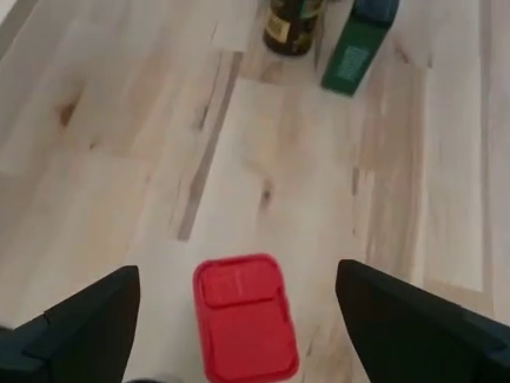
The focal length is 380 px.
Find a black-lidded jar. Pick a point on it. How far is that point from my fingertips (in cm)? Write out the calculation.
Where the fingertips would meet: pixel (239, 282), depth ~ 11.0 cm
Black-lidded jar: pixel (293, 45), depth ~ 34.8 cm
Ahead = object depth - fingertip depth = 34.8 - 11.0 = 23.8 cm
Right of the fingertips ~ 7.2 cm
Down from the fingertips ~ -17.5 cm
Straight-line distance = sqrt(ahead**2 + right**2 + down**2) = sqrt(23.8**2 + 7.2**2 + (-17.5)**2) = 30.4 cm
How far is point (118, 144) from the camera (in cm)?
32.6
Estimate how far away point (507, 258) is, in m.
0.292
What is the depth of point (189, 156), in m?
0.322
